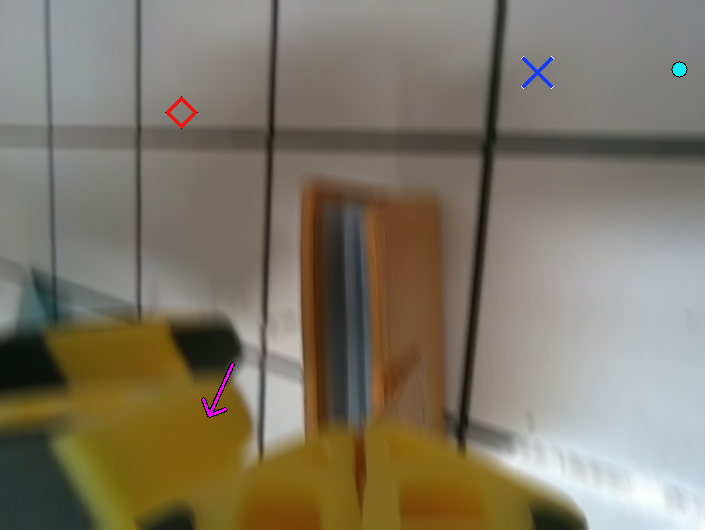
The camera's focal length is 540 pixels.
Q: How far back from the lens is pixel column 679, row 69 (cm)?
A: about 14 cm
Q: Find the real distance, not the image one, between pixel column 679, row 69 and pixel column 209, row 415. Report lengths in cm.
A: about 15 cm
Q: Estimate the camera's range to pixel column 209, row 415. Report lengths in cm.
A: about 11 cm
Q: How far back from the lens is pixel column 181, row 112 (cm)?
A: about 27 cm
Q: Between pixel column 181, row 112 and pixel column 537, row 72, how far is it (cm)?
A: about 18 cm
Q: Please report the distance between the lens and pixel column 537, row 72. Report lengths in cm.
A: about 17 cm
